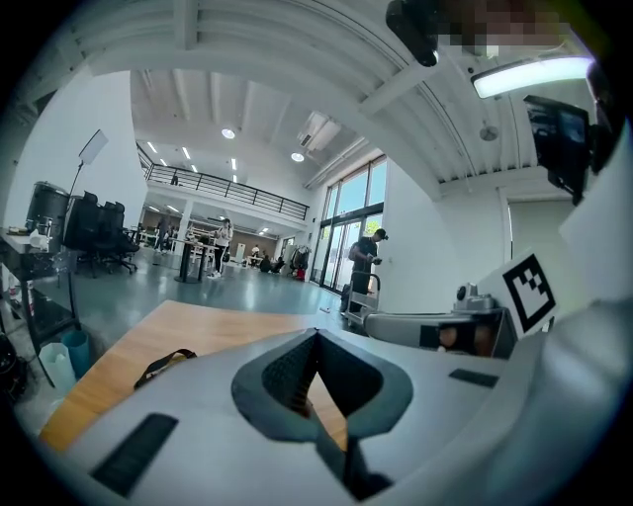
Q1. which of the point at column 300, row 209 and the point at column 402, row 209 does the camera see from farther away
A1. the point at column 300, row 209

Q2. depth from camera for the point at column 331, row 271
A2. ~5.28 meters

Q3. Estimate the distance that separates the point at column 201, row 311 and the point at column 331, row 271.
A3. ~4.77 meters

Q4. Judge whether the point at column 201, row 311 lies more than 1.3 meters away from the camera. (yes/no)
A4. no

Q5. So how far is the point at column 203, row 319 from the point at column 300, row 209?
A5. ~6.48 meters

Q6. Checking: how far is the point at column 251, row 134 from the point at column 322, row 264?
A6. ~6.50 meters

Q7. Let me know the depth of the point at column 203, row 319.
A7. ~0.61 meters

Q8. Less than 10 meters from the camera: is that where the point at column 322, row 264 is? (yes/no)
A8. yes

